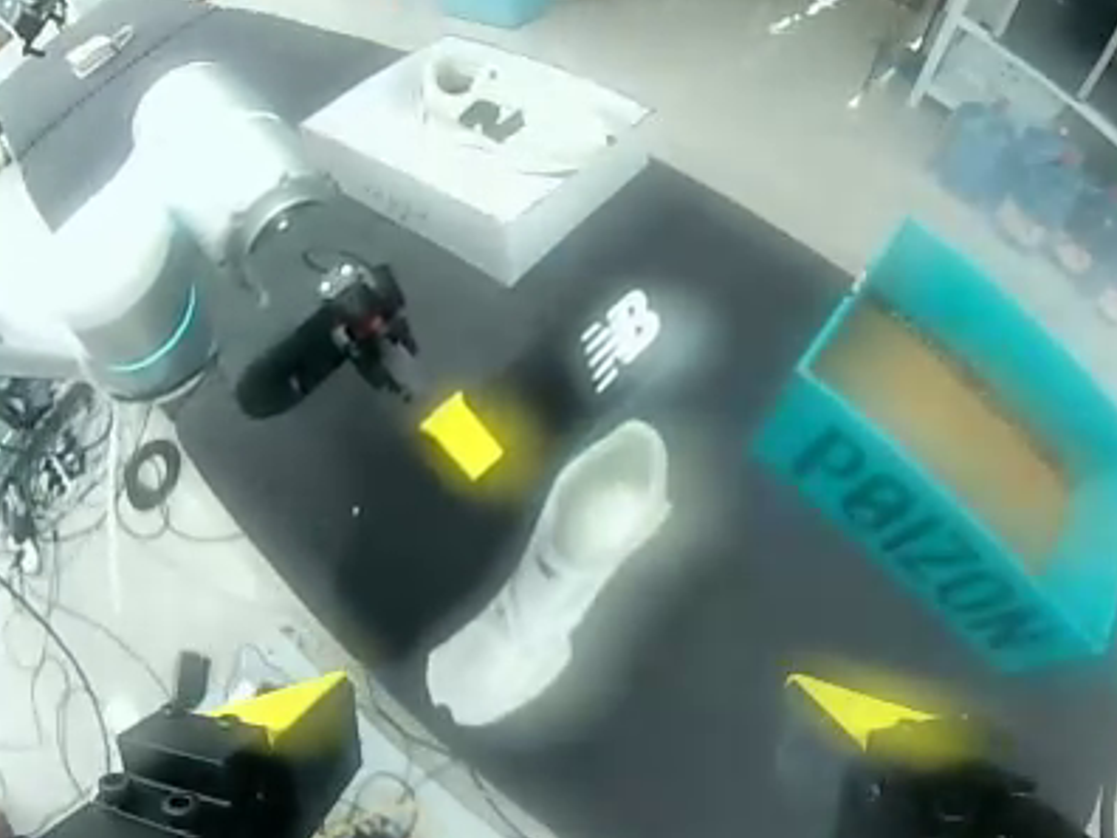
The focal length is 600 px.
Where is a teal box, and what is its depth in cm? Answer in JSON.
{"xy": [1042, 616], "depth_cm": 40.1}
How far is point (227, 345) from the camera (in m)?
0.280
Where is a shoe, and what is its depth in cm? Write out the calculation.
Position in the image: (605, 512)
Edges: (455, 721), (658, 436)
Span in the image = √((658 − 455)² + (721 − 436)²) = 350 px
True span ≈ 28.1 cm
Depth = focal length × true span ÷ span in the image = 600 × 28.1 ÷ 350 = 48.2 cm
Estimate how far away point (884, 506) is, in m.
0.483
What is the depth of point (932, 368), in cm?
63.1
